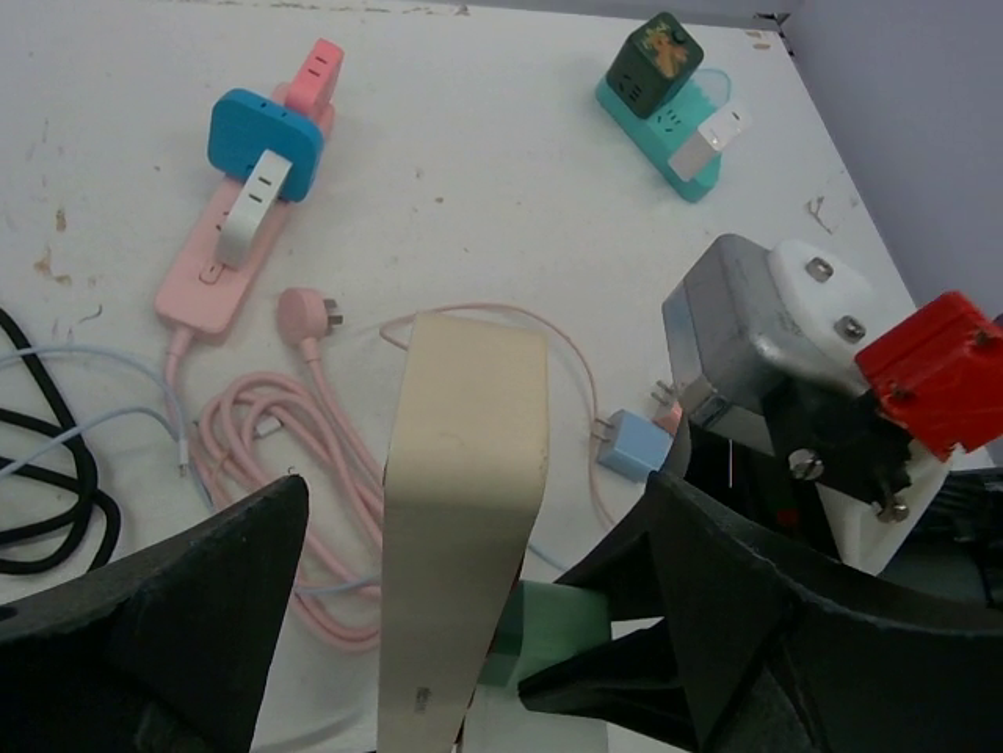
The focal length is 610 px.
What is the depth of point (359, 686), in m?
0.36
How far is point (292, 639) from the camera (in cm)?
35.2
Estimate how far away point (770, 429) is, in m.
0.12
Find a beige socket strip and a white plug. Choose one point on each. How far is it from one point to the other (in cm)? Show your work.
Beige socket strip: at (464, 479), depth ≈ 10.6 cm
White plug: at (245, 218), depth ≈ 33.7 cm
Difference across the image ≈ 17.6 cm
Depth difference = 33.7 - 10.6 = 23.1 cm
Straight-line distance = √(difference across the image² + depth difference²) = √(17.6² + 23.1²) = 29.0 cm
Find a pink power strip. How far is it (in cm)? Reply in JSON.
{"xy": [199, 297], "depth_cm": 36.8}
